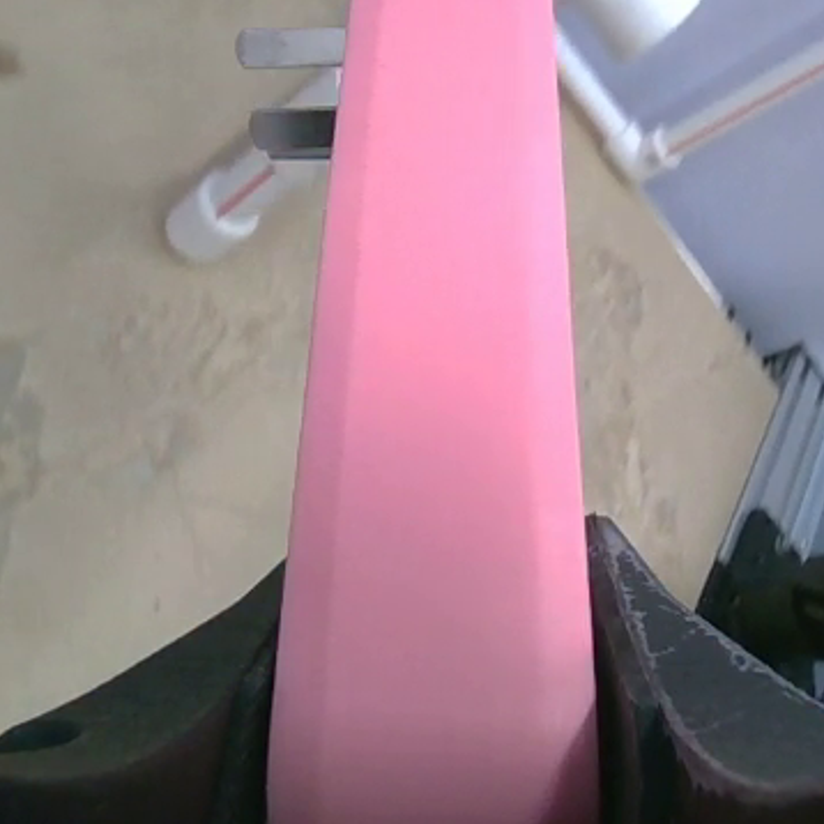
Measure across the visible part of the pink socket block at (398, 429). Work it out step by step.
True size ~ 2.9 cm
Endpoints: (302, 429), (576, 429)
Apparent size = 576 - 302 = 274 px
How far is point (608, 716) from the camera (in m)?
0.094
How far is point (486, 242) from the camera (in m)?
0.118
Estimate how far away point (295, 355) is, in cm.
55.2
